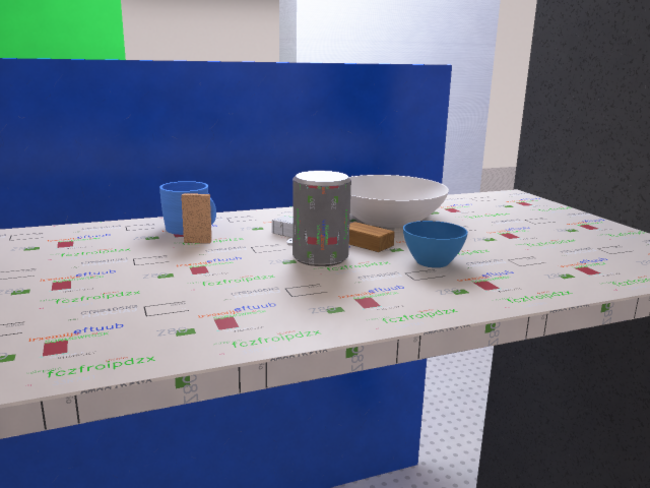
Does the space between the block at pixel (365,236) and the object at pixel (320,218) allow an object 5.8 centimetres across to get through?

no

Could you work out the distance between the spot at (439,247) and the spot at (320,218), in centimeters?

15.1 centimetres

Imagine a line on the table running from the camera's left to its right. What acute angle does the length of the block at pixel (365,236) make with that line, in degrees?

39°

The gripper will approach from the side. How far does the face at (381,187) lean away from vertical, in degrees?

35°

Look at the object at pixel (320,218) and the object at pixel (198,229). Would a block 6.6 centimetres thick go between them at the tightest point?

yes

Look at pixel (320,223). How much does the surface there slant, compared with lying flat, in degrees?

90°

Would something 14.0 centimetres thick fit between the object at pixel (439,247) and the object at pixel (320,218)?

no

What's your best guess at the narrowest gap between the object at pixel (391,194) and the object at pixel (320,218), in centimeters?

9.2 centimetres

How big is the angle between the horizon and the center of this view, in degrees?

18°

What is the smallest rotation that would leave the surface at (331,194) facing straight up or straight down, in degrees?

90°

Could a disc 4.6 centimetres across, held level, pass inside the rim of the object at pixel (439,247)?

yes

